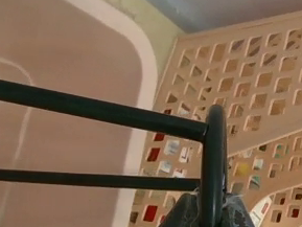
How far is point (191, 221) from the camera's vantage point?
0.364 ft

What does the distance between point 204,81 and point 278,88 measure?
0.085m

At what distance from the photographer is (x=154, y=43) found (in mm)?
467

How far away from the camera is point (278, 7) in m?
0.431

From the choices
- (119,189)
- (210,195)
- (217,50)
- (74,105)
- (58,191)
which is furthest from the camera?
(217,50)

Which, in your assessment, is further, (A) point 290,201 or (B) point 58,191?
(A) point 290,201

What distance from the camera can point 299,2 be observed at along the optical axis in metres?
0.413

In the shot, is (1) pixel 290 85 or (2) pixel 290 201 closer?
(1) pixel 290 85

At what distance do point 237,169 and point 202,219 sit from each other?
34.4 cm

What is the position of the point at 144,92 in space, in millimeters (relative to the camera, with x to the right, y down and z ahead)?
(-2, -11, 256)

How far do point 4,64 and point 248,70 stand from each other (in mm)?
196

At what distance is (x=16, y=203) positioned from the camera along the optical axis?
32.1 cm

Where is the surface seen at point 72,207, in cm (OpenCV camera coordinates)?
(-4.4, 5.5, 27.4)

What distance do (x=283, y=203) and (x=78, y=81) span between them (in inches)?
11.53

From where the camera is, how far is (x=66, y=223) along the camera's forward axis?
274 mm

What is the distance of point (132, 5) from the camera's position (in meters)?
0.448

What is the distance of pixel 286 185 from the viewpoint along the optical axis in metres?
0.394
